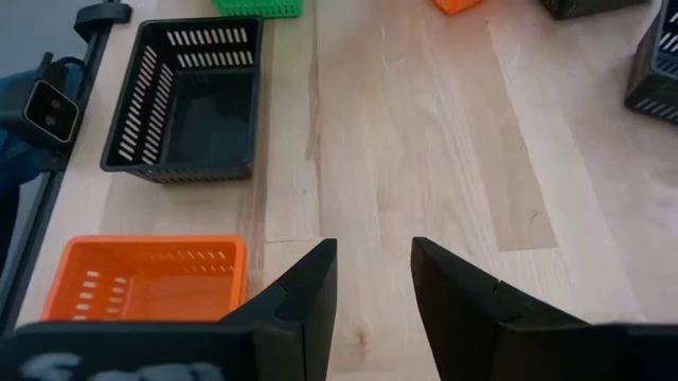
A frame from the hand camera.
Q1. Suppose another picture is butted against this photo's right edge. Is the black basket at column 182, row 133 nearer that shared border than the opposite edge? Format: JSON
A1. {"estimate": "no"}

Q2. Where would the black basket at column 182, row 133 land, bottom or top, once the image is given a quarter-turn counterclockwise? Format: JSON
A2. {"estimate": "bottom"}

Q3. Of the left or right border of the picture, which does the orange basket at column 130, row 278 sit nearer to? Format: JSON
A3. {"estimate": "left"}

